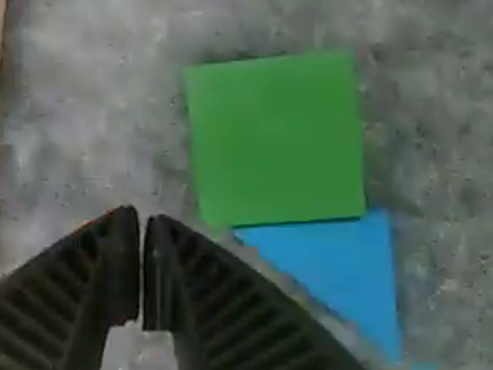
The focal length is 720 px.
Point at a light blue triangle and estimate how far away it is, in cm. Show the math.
Location: (341, 271)
Endpoints: (314, 296), (382, 209)
Apparent span = sqrt((382 - 314)^2 + (296 - 209)^2) = 110 px
Actual span ≈ 2.4 cm
Depth = focal length * actual span / apparent span = 720 * 2.4 / 110 = 15.7 cm
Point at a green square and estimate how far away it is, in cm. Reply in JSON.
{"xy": [277, 136], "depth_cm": 15.5}
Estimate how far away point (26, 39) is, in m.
0.16
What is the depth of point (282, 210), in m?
0.16
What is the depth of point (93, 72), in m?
0.16
